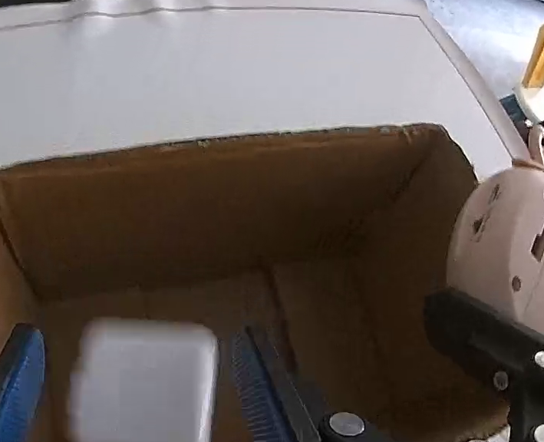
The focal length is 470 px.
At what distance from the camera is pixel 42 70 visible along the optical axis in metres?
0.389

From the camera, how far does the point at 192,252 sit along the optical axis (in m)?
0.269

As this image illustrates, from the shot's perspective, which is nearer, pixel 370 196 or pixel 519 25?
pixel 370 196

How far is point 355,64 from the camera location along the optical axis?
1.610 feet

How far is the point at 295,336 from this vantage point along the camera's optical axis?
0.309 m

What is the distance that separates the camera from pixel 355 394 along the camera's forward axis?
11.87 inches

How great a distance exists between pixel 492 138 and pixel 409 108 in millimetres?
113

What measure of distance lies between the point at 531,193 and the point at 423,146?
4.46 inches

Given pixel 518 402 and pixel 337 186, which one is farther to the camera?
pixel 337 186

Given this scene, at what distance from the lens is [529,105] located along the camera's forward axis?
1.419 m

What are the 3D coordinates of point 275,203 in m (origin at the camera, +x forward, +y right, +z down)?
(0.246, 0.002, -0.009)

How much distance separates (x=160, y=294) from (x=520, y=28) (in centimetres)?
275.6

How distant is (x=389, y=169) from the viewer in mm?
250

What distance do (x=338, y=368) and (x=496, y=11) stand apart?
8.718ft

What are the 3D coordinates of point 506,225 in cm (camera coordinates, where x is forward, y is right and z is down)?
(12.7, 7.0, 0.2)

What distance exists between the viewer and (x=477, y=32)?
6.793 feet

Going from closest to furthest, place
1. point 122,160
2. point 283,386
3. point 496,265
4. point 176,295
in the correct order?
point 283,386
point 496,265
point 122,160
point 176,295

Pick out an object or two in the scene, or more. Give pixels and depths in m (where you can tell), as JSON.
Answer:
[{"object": "blurred white charger", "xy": [141, 390]}, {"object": "cardboard box", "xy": [204, 186], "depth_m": 0.213}]
